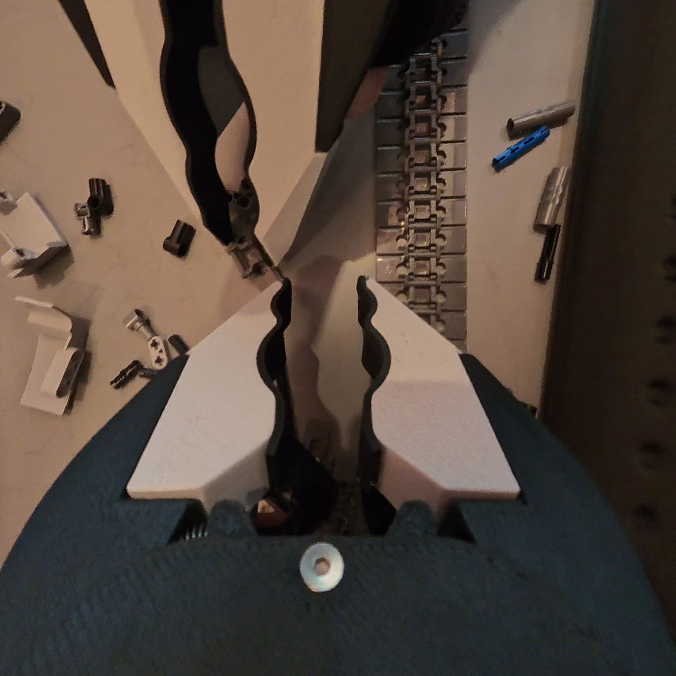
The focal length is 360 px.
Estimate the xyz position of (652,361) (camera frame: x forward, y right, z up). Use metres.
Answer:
(0.130, 0.110, -0.008)

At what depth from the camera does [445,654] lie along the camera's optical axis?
0.044 metres

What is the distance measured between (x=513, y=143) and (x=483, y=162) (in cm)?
1.4

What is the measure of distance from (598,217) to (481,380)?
9.7 cm

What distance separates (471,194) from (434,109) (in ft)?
0.134

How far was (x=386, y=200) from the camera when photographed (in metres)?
0.156

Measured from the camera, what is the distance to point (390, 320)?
108 mm

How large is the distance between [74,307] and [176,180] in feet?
0.316

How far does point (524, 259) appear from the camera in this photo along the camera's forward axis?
0.153 meters

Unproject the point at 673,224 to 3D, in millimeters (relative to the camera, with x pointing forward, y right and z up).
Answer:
(128, 118, 41)

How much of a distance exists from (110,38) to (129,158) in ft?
0.280

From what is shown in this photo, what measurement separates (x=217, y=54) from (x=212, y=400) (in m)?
0.118

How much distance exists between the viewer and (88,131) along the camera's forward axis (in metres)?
0.167

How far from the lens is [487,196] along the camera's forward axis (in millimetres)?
153

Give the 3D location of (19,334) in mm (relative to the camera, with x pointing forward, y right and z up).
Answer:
(174, -161, 3)

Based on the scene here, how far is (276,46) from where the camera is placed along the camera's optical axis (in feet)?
0.257

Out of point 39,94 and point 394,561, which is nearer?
point 394,561

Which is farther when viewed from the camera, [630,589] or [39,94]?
[39,94]

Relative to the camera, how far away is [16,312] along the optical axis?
17.3cm

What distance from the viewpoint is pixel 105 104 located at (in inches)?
6.53
